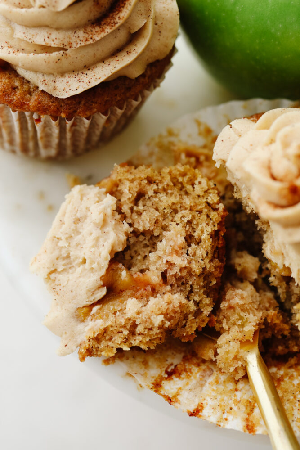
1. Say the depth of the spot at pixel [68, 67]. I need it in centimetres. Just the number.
20.3
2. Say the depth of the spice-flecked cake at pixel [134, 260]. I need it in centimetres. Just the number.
20.7
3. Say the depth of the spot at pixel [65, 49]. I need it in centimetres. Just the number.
20.1
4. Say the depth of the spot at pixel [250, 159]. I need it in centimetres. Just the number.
18.1
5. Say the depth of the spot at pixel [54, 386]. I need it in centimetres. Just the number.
24.2
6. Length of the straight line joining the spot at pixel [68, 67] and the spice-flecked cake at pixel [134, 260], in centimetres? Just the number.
6.2
